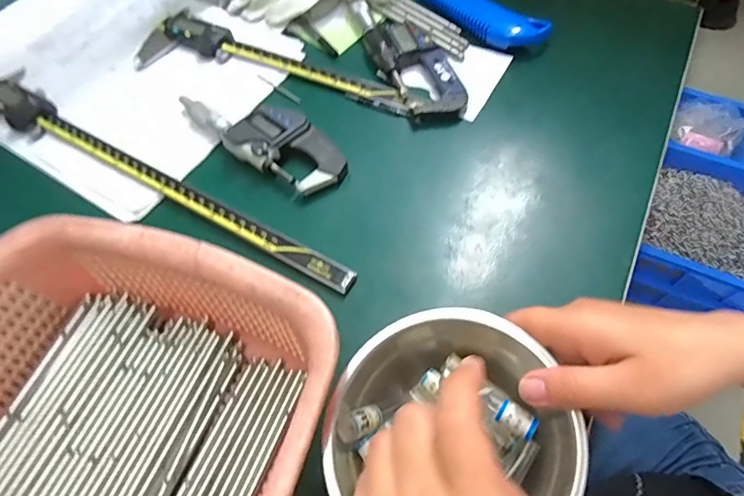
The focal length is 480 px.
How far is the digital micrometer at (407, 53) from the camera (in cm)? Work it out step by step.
Opposite edges: (362, 0), (443, 117)
True span ≈ 12.4 cm
Span in the image = √((443 − 362)² + (117 − 0)²) = 142 px
Distance = focal length × true span / span in the image = 480 × 12.4 / 142 = 41.9 cm
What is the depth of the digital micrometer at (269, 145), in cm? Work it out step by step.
Opposite edges: (182, 96), (336, 184)
True span ≈ 14.2 cm
Span in the image = √((336 − 182)² + (184 − 96)²) = 177 px
Distance = focal length × true span / span in the image = 480 × 14.2 / 177 = 38.5 cm
